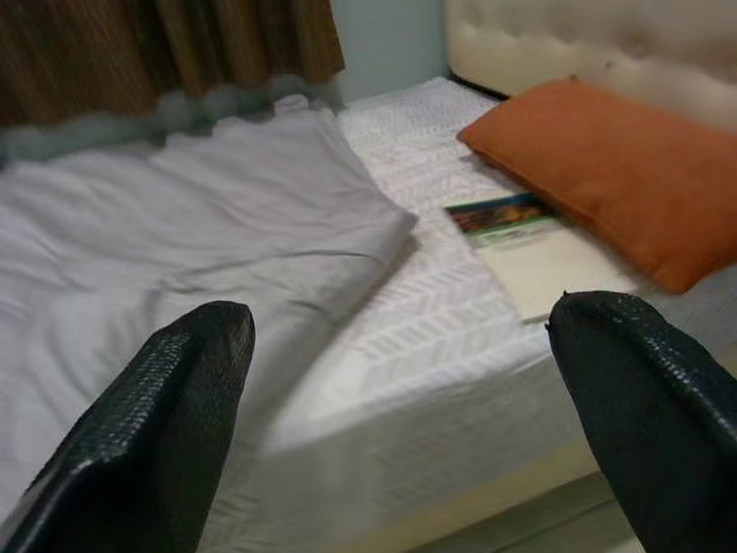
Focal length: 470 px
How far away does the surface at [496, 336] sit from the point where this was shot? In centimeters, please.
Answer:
55.3 centimeters
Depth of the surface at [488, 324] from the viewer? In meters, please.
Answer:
0.564 meters
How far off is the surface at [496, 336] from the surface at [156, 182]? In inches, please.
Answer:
29.8 inches
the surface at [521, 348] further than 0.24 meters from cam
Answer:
yes
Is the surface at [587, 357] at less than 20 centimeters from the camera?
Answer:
yes
